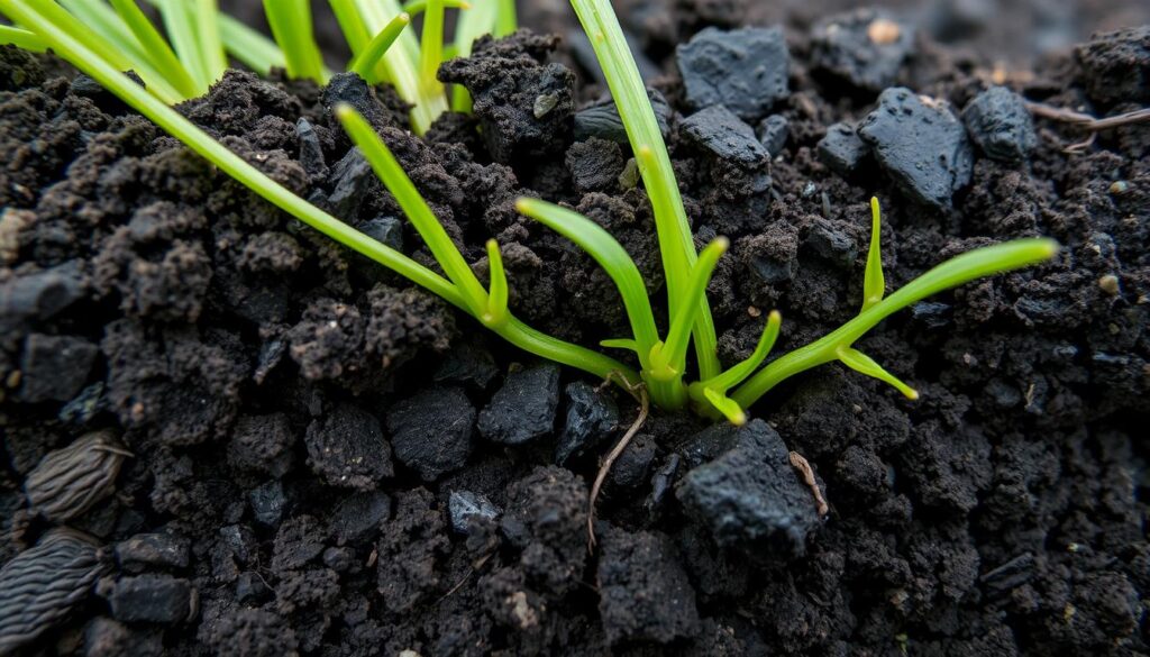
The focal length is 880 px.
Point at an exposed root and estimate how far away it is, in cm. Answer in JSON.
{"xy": [614, 456], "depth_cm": 15.7}
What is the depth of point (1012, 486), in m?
0.166
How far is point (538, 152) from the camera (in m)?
0.175
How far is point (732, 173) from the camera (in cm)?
16.7
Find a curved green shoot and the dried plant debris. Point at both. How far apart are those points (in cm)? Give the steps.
Curved green shoot: pixel (893, 306), depth: about 13.9 cm
Dried plant debris: pixel (76, 476), depth: about 14.5 cm
Difference in the image plane: about 13.6 cm
Depth difference = 14.5 - 13.9 = 0.6 cm
Distance = sqrt(difference in the image plane^2 + depth difference^2) = sqrt(13.6^2 + 0.6^2) = 13.6 cm
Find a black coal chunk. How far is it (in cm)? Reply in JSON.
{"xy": [749, 491], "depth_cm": 14.2}
